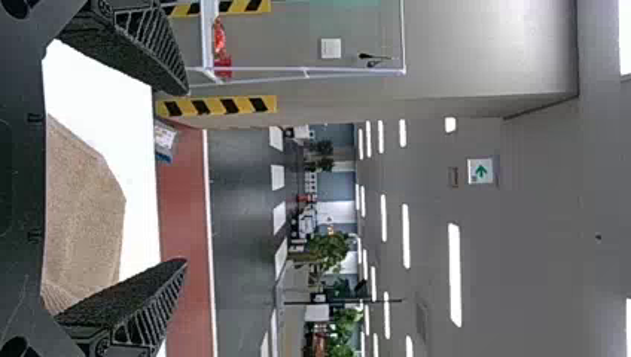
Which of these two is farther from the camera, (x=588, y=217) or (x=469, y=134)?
(x=469, y=134)

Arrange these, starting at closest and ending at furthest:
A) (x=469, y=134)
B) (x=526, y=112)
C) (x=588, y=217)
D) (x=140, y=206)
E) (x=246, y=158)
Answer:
(x=140, y=206) < (x=588, y=217) < (x=526, y=112) < (x=469, y=134) < (x=246, y=158)

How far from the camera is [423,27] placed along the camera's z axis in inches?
78.82

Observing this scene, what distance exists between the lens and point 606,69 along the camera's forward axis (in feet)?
5.911

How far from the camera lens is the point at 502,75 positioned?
1.991 metres

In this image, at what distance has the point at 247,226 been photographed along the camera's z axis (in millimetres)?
4555

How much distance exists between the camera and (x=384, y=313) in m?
8.653

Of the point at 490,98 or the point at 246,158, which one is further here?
the point at 246,158

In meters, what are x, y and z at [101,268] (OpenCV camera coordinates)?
(-0.246, 0.105, 0.368)

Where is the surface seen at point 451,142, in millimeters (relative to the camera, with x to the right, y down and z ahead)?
(1688, -437, 3992)

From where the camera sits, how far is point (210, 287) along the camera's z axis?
3.041 metres

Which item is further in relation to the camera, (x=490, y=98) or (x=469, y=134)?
(x=469, y=134)

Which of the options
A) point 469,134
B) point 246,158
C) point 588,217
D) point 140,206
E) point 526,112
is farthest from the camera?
point 246,158

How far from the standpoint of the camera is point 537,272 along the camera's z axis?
2464 mm

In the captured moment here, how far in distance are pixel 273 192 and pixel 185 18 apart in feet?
15.972

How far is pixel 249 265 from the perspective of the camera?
14.840 ft

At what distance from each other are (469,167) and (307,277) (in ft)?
25.508

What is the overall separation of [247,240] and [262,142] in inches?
80.08

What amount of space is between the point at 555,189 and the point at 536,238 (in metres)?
0.447

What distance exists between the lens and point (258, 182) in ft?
17.550

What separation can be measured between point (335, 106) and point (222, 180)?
1.892m

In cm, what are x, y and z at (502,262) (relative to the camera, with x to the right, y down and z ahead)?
(172.3, 78.9, 295.5)

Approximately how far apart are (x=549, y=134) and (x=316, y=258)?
723.8cm
